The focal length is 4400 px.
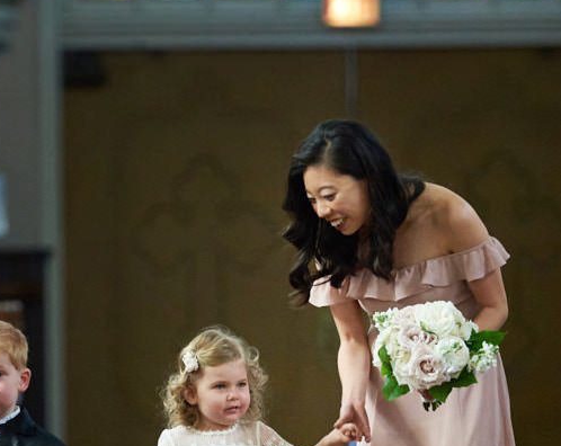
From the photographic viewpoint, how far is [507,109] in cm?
2838

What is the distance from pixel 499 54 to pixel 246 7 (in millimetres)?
1778

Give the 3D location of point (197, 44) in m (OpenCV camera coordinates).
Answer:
(-0.52, -1.13, 27.82)

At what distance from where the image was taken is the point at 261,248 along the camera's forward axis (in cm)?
2856

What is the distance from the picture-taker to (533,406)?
93.5 ft

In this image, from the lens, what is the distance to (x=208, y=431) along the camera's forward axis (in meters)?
10.2

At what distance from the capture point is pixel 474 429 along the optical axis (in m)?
10.2

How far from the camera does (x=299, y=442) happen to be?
29.1 meters

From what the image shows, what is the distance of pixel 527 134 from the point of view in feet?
93.1

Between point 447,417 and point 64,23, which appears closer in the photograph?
point 447,417

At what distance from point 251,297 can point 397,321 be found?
745 inches

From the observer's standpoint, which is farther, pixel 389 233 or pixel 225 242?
pixel 225 242

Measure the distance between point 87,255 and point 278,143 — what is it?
1.44 metres

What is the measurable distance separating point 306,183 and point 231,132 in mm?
18500

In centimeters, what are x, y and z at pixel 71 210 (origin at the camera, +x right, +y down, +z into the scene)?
(-135, -8, 2853)

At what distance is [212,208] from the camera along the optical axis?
28720 millimetres

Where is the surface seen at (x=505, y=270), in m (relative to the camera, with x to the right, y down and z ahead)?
(1.43, 0.31, 28.10)

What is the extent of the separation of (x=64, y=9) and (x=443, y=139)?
264cm

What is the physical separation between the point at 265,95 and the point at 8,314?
6.07m

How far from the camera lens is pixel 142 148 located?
28.6 m

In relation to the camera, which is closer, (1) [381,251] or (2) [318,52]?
(1) [381,251]
